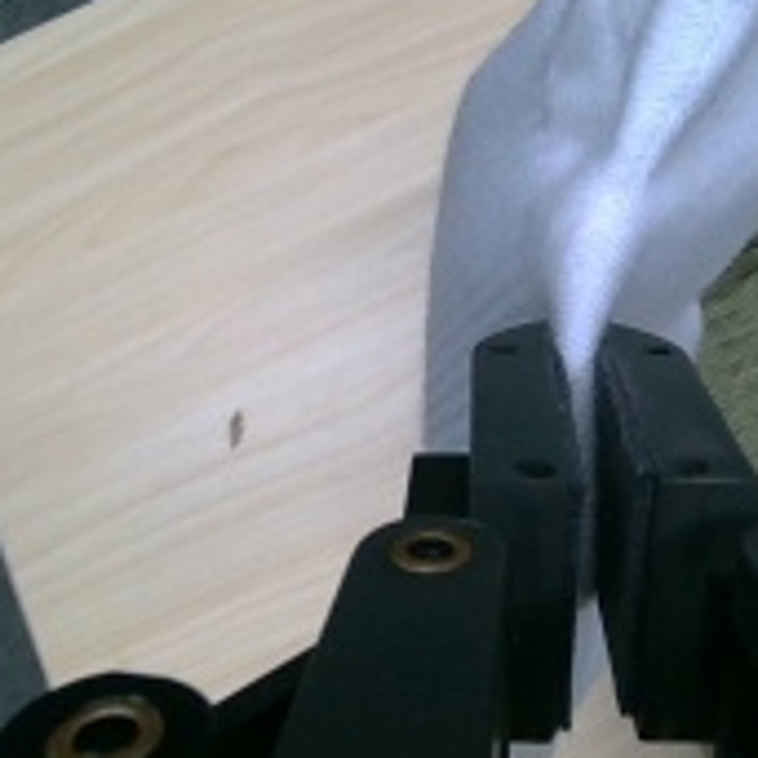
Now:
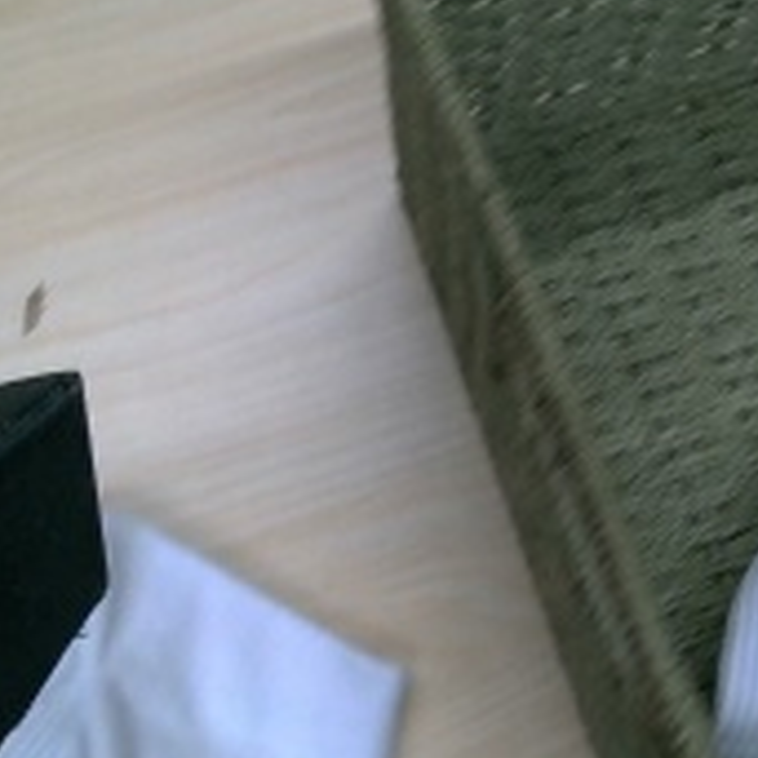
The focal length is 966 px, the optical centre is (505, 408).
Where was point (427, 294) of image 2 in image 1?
hidden
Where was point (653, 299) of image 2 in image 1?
[704, 368]
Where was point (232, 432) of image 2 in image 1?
[394, 506]
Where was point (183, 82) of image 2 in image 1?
[321, 236]
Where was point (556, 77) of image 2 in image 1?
hidden
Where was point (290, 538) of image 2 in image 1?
hidden
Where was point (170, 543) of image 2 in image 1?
hidden
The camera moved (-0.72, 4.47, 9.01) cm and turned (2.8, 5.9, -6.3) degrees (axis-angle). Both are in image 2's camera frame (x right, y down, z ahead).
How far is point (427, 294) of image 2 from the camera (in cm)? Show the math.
In image 1: hidden, so can't triangulate
Depth by eye ≈ 31.3 cm
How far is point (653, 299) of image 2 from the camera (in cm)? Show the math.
In image 1: (704, 368)
Lens distortion: small
Without the rotation = (704, 368) rotated by (-2.8, -5.9, 6.3) degrees = (603, 432)
Shift in y = 432 − 299 = 133 px
Pixels from centre = 432 − 408 = 24 px
Depth = (focal length × move down − pixels from centre × move ahead) / shift = (966 × 4.47 − 24 × 9.01) / 133 = (4318.02 − 216.24) / 133 = 4101.78 / 133 = 30.8 cm
